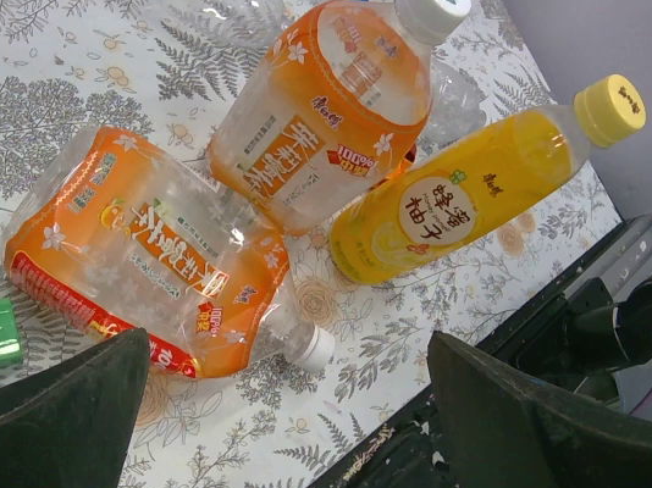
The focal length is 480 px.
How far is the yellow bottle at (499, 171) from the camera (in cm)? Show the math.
True span ≈ 21.8 cm
Edge pixels: (336, 264), (638, 93)
Span in the image = sqrt((638 - 336)^2 + (264 - 93)^2) = 347 px
Distance from the camera = focal length * true span / span in the image = 480 * 21.8 / 347 = 30.2 cm
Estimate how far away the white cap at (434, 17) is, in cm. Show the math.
True span ≈ 2.8 cm
Edge pixels: (399, 17), (464, 17)
Span in the image = 464 - 399 = 65 px
Distance from the camera = focal length * true span / span in the image = 480 * 2.8 / 65 = 20.7 cm
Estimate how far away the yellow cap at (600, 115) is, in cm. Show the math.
True span ≈ 3.2 cm
Edge pixels: (580, 126), (638, 95)
Span in the image = sqrt((638 - 580)^2 + (126 - 95)^2) = 66 px
Distance from the camera = focal length * true span / span in the image = 480 * 3.2 / 66 = 23.3 cm
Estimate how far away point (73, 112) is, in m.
0.323
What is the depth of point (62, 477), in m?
0.096
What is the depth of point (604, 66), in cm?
61.8
